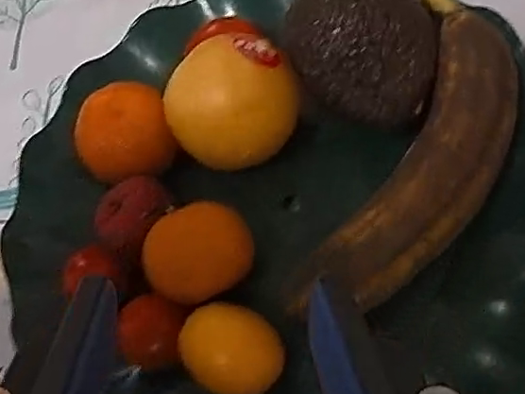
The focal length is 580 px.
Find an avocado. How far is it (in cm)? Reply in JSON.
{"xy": [355, 56], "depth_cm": 20.7}
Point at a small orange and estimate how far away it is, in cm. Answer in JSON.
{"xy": [229, 351], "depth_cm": 18.0}
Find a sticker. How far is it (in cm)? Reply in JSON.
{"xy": [257, 51], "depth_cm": 22.1}
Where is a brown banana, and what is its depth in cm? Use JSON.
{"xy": [436, 189], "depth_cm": 18.5}
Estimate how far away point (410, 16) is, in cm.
20.7
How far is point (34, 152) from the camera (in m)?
0.26
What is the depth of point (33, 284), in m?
0.23
